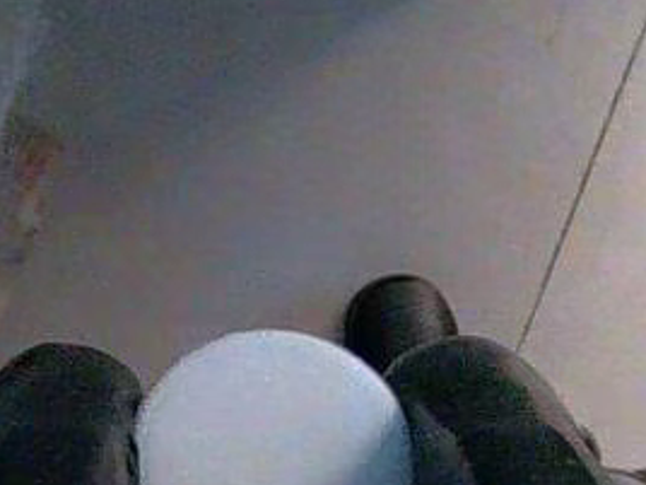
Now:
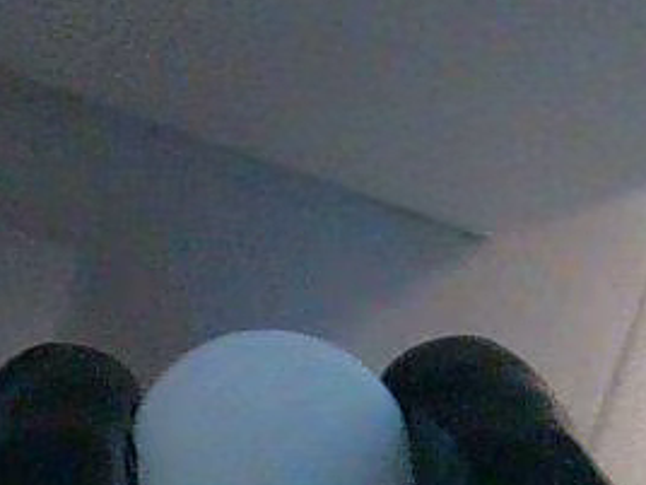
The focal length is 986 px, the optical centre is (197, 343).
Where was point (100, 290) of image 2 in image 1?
[77, 5]
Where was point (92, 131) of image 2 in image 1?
out of view
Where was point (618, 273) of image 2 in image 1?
out of view
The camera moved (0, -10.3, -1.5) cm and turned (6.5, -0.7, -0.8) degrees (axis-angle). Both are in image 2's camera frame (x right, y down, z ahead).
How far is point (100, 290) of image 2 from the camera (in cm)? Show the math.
In image 1: (77, 5)
Lens distortion: small
Corrected for the turn = (77, 5) rotated by (-6.5, 0.7, 0.8) degrees = (97, 125)
Shift in y = 125 - 290 = -165 px
Pixels from centre = 125 - 343 = -218 px
Depth = (focal length * move down - pixels from centre * move ahead) / shift = (986 * (-10.3) - (-218) * (-1.5)) / (-165) = (-10155.8 - 327) / (-165) = -10482.8 / (-165) = 63.5 cm
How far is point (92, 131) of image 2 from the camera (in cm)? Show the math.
In image 1: out of view, so can't triangulate
Estimated depth: about 62.7 cm
